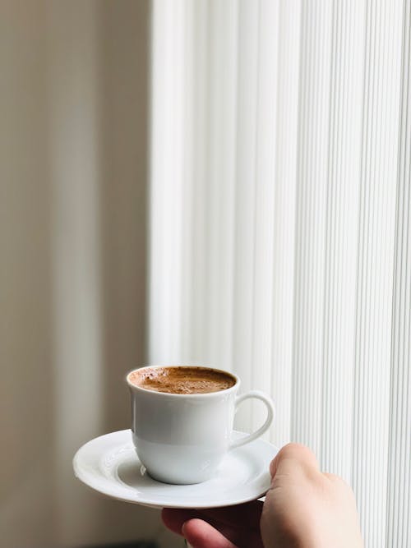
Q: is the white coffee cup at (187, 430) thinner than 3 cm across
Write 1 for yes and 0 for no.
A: 0
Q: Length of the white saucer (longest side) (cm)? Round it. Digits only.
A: 11
